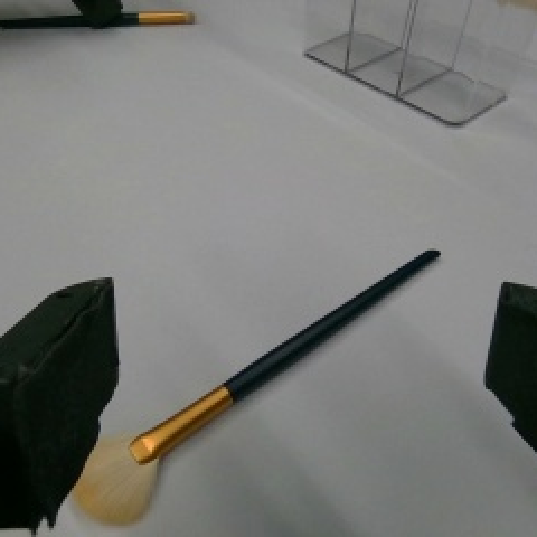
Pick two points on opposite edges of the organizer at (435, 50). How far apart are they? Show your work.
True size: about 11.6 cm
Edge pixels: (323, 62), (520, 62)
Size in the image = 520 - 323 = 197 px
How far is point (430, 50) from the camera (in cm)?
25.7
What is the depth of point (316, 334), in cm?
17.8
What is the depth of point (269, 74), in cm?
31.4
